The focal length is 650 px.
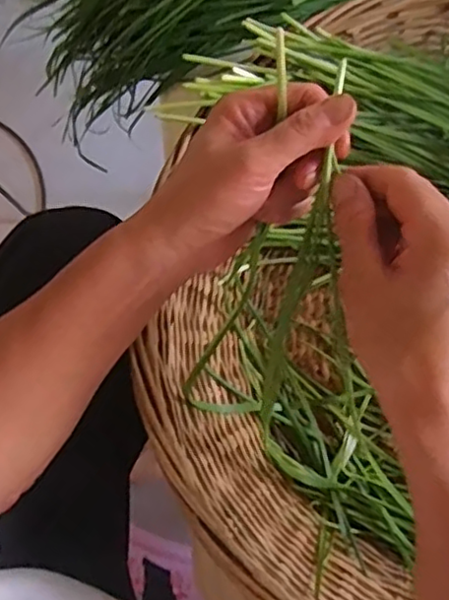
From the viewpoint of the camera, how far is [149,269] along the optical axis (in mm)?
362

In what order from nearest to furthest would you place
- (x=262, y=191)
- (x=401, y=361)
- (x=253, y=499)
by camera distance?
1. (x=401, y=361)
2. (x=262, y=191)
3. (x=253, y=499)

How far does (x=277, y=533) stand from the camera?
44.1 centimetres

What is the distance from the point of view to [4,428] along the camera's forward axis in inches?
14.45

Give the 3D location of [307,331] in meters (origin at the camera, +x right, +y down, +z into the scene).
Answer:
(0.064, 0.024, 0.505)

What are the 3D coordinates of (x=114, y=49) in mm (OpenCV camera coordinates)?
(-96, -220, 556)

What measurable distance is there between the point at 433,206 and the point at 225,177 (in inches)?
4.16

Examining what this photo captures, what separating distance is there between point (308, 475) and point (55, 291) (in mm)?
221

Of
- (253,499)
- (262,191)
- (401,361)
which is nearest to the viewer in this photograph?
(401,361)

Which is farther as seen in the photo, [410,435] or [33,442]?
[33,442]

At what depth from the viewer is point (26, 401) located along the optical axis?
36.5 cm

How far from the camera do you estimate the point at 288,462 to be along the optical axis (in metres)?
0.46

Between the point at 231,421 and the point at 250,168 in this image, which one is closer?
the point at 250,168

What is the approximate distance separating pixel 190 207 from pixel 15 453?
0.18m

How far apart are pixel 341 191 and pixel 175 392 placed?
0.18 metres

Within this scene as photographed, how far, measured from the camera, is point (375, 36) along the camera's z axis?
19.44 inches

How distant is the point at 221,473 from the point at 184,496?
0.04 meters

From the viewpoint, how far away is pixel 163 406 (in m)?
0.42

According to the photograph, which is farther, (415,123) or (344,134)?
(415,123)

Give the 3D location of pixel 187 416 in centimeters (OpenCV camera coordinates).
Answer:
(-2.5, 7.9, 44.3)

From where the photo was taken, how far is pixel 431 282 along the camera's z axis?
1.000 ft

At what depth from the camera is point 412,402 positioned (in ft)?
1.02

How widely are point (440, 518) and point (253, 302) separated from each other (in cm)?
23.6
